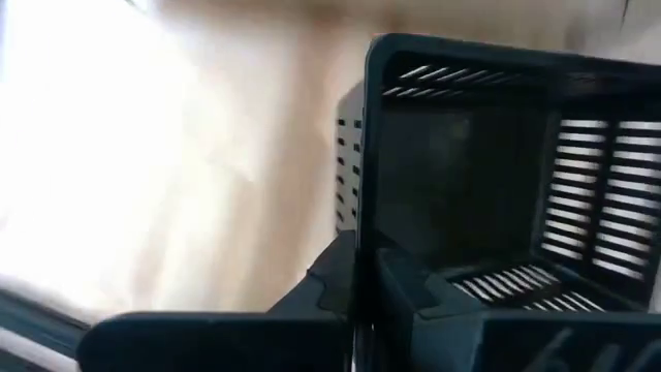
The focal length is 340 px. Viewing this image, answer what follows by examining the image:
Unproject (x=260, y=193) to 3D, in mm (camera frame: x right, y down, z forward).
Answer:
(-59, 4, 277)

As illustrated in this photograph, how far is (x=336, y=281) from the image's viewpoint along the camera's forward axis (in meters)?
0.069

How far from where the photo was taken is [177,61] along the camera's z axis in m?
0.279

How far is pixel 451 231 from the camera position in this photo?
0.844 ft

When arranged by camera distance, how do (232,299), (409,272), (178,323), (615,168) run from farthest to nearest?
(232,299) > (615,168) > (409,272) > (178,323)

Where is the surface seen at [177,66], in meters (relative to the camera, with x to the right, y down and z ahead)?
(-0.131, -0.103, 0.280)

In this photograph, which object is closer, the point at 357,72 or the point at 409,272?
the point at 409,272

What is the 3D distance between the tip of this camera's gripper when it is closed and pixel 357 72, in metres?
0.188

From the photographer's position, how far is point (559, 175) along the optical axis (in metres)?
0.253

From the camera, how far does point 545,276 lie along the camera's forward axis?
0.240 m

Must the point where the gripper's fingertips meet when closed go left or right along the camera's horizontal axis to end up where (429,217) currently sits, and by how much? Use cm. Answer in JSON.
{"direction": "right", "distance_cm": 6.2}

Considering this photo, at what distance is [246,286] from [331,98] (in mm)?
171

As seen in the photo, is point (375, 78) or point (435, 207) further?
point (435, 207)

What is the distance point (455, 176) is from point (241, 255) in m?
0.185

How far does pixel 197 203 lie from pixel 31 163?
0.169 m

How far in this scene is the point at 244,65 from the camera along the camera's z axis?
27.2 cm

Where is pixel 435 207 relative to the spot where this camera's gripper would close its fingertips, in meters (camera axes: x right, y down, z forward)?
(0.067, -0.005, 0.142)

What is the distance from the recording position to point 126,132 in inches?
11.46

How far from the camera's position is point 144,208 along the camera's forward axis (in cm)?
29.2

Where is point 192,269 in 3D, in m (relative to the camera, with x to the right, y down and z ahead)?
(-0.121, 0.069, 0.288)

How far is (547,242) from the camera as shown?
0.261 m

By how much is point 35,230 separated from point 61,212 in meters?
0.034

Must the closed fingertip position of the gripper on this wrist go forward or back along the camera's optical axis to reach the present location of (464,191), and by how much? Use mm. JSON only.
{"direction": "forward", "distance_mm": 146}

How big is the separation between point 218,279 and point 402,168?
180 mm

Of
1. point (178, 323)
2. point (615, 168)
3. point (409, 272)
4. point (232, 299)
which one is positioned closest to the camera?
point (178, 323)

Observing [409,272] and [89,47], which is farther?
[89,47]

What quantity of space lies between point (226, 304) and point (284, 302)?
0.819 ft
